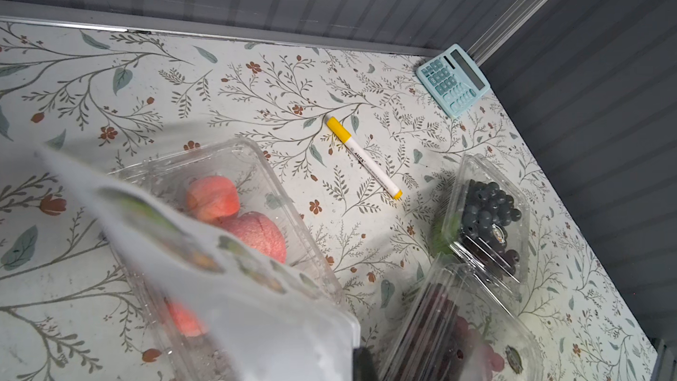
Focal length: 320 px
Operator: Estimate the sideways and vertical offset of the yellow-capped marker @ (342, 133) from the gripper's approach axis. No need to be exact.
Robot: 0.01m left; 0.05m down.
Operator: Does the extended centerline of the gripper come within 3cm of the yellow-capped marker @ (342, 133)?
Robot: no
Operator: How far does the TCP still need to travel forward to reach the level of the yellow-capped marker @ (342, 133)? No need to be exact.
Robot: Approximately 0.35m.
